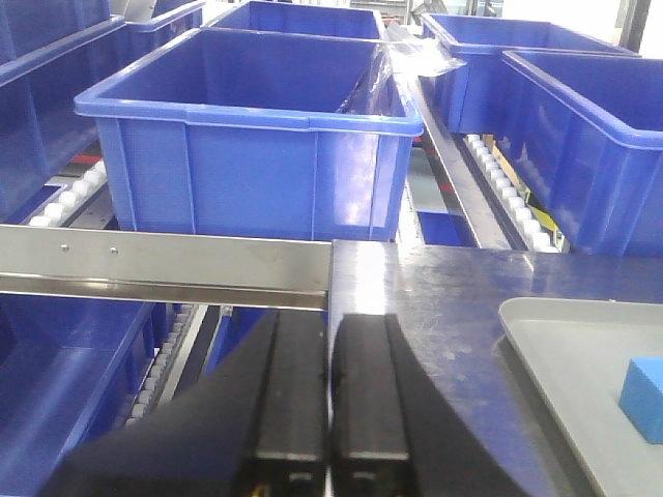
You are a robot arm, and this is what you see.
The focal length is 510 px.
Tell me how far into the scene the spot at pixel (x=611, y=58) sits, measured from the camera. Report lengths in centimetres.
88.0 centimetres
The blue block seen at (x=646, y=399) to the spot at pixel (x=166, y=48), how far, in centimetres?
70.8 centimetres
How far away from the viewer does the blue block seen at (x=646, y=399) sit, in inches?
11.5 inches
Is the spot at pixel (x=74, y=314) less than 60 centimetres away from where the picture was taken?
no
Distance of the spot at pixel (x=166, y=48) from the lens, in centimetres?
74.8 centimetres
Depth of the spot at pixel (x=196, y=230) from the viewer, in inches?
23.0 inches
